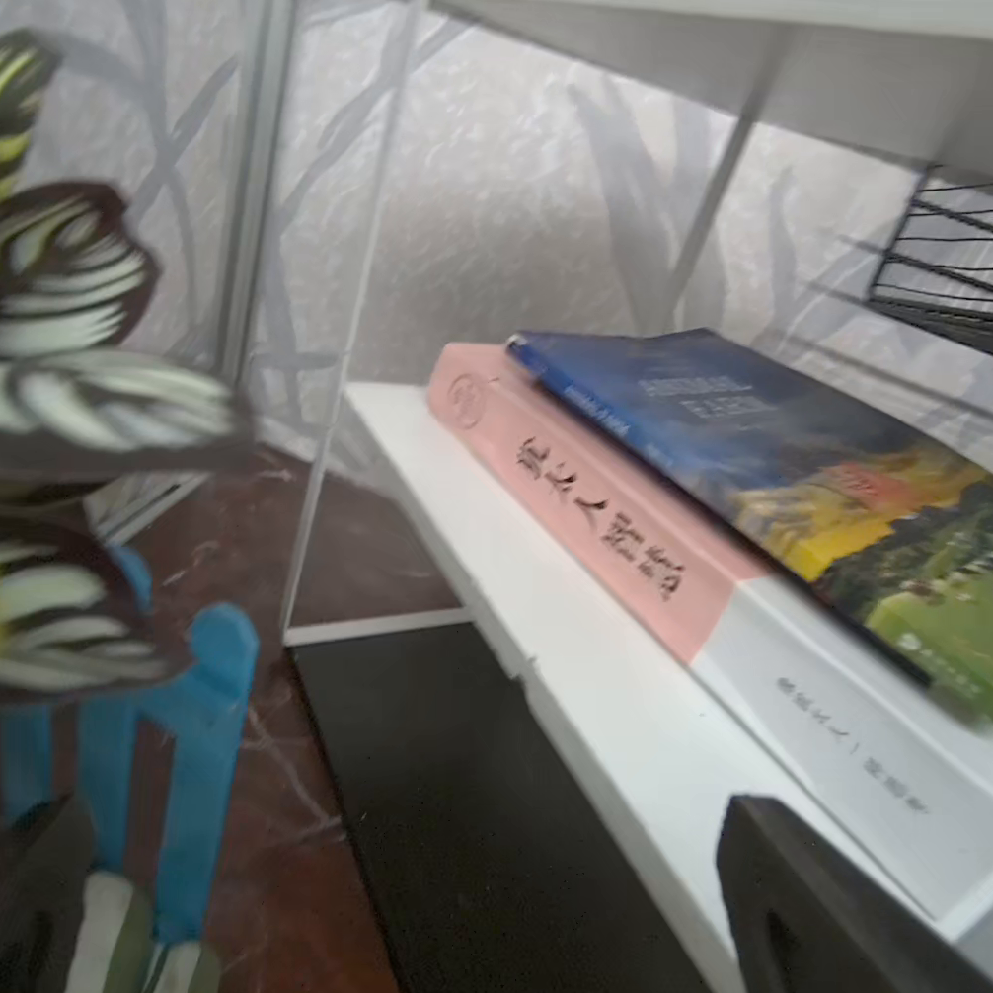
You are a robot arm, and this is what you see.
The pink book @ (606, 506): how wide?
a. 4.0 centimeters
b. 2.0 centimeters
a
